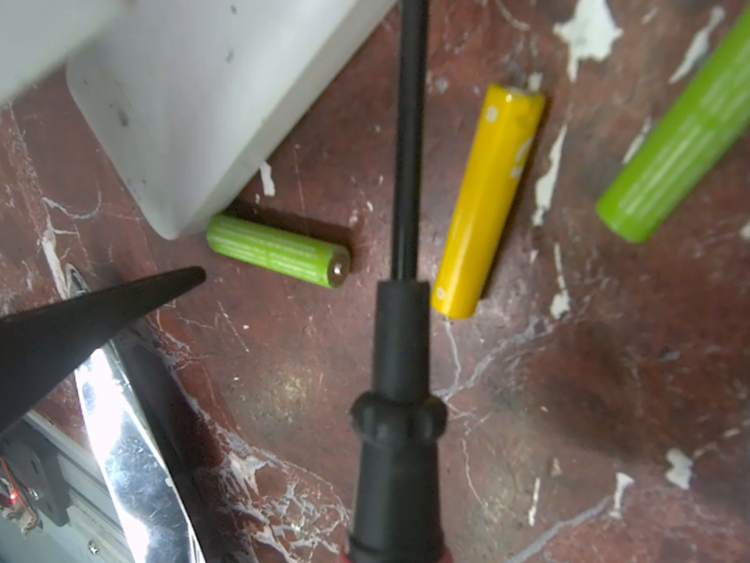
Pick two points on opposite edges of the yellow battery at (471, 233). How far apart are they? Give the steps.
Real size ≈ 4.3 cm
Edge pixels: (445, 315), (518, 90)
Apparent size = √((518 - 445)² + (315 - 90)²) = 237 px
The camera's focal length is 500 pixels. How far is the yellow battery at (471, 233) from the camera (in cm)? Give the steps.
Depth = focal length × real size / apparent size = 500 × 4.3 / 237 = 9.1 cm
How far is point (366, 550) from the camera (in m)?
0.074
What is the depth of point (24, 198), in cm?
20.9
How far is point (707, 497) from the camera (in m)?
0.104
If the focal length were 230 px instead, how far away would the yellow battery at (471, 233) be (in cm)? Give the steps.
Depth = focal length × real size / apparent size = 230 × 4.3 / 237 = 4.2 cm
